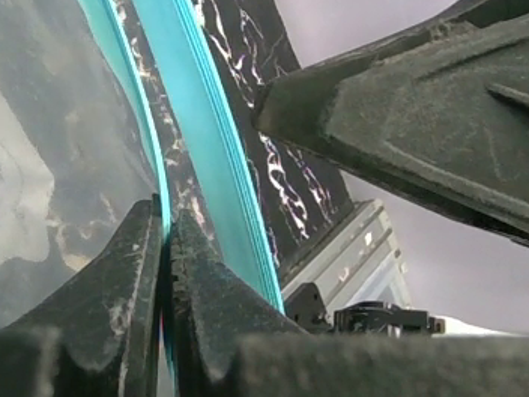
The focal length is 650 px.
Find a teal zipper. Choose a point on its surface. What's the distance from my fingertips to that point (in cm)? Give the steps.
Where the fingertips would meet: pixel (164, 225), depth ~ 14.9 cm
Teal zipper: pixel (205, 103), depth ~ 13.3 cm
Forward = object depth - fingertip depth = 13.3 - 14.9 = -1.6 cm
Right of the fingertips ~ 0.8 cm
Down from the fingertips ~ -2.7 cm
Straight-line distance = sqrt(forward**2 + right**2 + down**2) = sqrt((-1.6)**2 + 0.8**2 + (-2.7)**2) = 3.2 cm
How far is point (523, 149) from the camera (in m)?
0.136
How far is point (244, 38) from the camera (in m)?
0.654
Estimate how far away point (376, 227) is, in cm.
75.8
